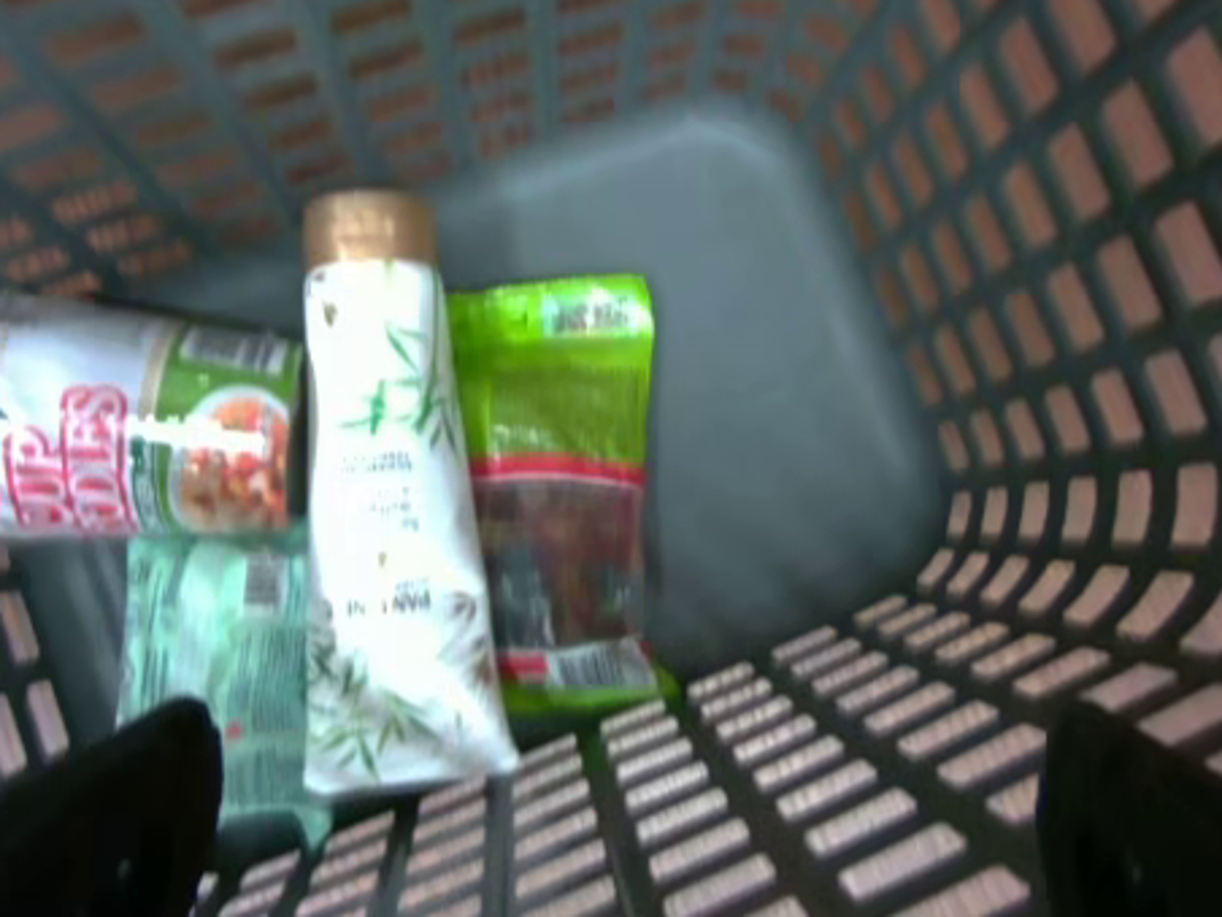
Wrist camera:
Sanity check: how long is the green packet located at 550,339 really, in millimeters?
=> Approximately 172 millimeters.
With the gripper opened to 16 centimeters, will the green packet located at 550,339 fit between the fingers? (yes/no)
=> Yes.
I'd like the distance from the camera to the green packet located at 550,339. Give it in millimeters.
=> 362 millimeters.
